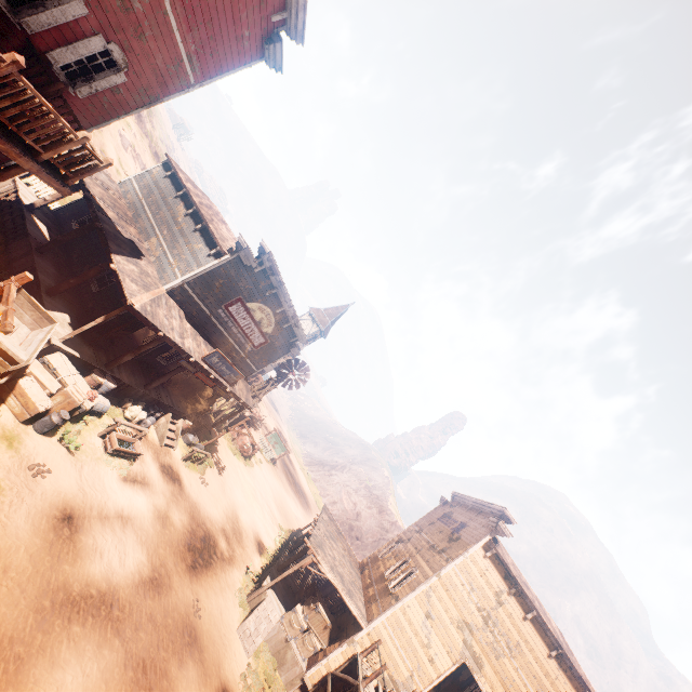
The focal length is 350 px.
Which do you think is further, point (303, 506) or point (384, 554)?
point (303, 506)

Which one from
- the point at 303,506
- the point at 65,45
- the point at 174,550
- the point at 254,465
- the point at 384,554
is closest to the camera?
the point at 65,45

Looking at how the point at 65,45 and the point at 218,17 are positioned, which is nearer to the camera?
the point at 65,45

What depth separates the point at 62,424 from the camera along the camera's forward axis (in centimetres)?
1023

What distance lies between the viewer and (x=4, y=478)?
27.1ft

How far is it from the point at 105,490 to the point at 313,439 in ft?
228

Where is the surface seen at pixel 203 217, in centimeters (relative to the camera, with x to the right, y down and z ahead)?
(-640, -576, 1556)

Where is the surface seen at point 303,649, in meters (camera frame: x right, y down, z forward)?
(-1.94, 13.81, 15.75)

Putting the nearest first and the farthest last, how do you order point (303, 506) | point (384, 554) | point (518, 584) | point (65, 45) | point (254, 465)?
point (65, 45)
point (518, 584)
point (384, 554)
point (254, 465)
point (303, 506)

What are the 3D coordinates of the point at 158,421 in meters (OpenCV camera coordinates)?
(-9.17, 3.68, 16.92)

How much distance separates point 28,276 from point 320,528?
19449 mm

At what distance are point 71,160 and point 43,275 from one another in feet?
25.2

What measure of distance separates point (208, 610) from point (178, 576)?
1862mm

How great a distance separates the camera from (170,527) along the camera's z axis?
13.5 metres

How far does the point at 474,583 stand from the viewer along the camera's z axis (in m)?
16.2

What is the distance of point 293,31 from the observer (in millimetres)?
11141

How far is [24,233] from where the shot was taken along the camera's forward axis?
13688 mm

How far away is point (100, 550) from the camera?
9734mm

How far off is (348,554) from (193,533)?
12861 millimetres

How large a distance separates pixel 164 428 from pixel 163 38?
1485 cm

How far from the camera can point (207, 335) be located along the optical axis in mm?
17734

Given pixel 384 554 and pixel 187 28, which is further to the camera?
pixel 384 554

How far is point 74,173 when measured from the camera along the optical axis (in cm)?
788
